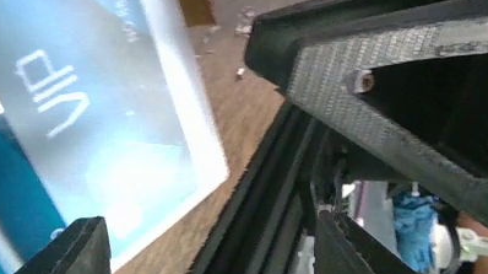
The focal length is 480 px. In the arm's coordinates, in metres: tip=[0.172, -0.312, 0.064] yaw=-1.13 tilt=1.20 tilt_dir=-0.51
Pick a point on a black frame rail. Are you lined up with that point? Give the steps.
Black frame rail: pixel (266, 237)
Spot straight below the gripper: (44, 228)
Offset right in the picture ~ 0.181 m
Offset up in the picture ~ -0.036 m
Picture right, in the arm's axes = (cos(yaw), sin(yaw)) = (cos(-1.13), sin(-1.13)) = (0.427, -0.904)
Picture up, in the arm's axes = (-sin(yaw), cos(yaw)) = (0.904, 0.427)
Move = offset right * picture right + offset up * picture up = 0.181 * (0.427, -0.904) + (-0.036) * (0.904, 0.427) = (0.045, -0.179) m
Target = tip + move = (0.172, -0.312) + (0.045, -0.179) = (0.217, -0.491) m
Distance to move = sqrt(0.045**2 + (-0.179)**2) = 0.185 m
Lined up (within 0.02 m)? 0.185 >= 0.02, so no
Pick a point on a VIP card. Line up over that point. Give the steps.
VIP card: pixel (70, 102)
Spot straight below the gripper: (44, 228)
Offset right in the picture ~ -0.002 m
Offset up in the picture ~ 0.029 m
Picture right, in the arm's axes = (cos(yaw), sin(yaw)) = (cos(-1.13), sin(-1.13)) = (0.427, -0.904)
Picture up, in the arm's axes = (-sin(yaw), cos(yaw)) = (0.904, 0.427)
Move = offset right * picture right + offset up * picture up = -0.002 * (0.427, -0.904) + 0.029 * (0.904, 0.427) = (0.025, 0.014) m
Target = tip + move = (0.172, -0.312) + (0.025, 0.014) = (0.197, -0.298) m
Distance to move = sqrt(0.025**2 + 0.014**2) = 0.029 m
Lined up before moving (within 0.02 m)? 0.029 >= 0.02, so no
